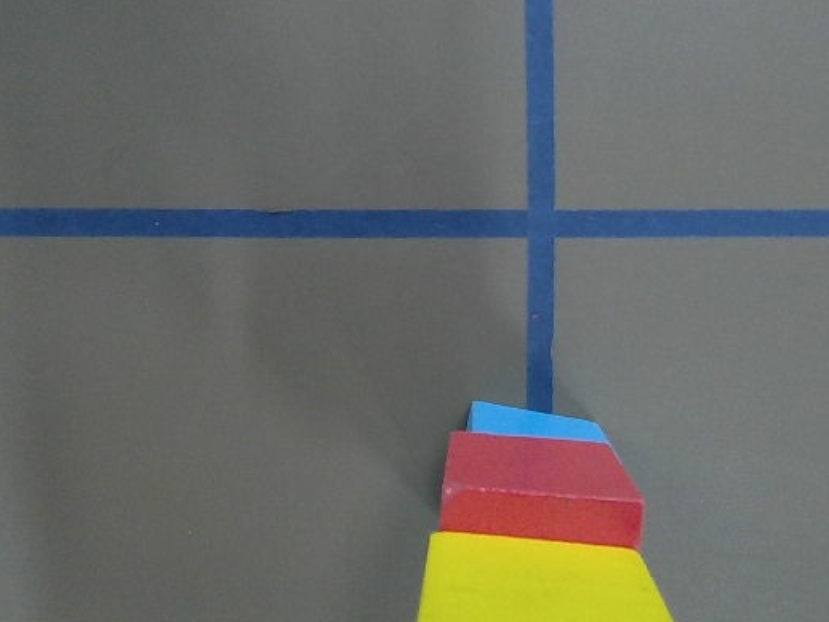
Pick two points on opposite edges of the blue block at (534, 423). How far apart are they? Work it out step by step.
True size ~ 4.7 cm
Edges: (470, 416), (601, 432)
Apparent size = sqrt((601 - 470)**2 + (432 - 416)**2) = 132 px
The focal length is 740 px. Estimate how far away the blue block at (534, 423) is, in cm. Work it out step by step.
Depth = focal length * true size / apparent size = 740 * 4.7 / 132 = 26.3 cm
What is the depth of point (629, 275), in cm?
27.1
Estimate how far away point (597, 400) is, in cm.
27.5
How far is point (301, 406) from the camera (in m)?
0.272
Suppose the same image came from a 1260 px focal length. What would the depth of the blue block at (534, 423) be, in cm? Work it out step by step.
Depth = focal length * true size / apparent size = 1260 * 4.7 / 132 = 44.9 cm
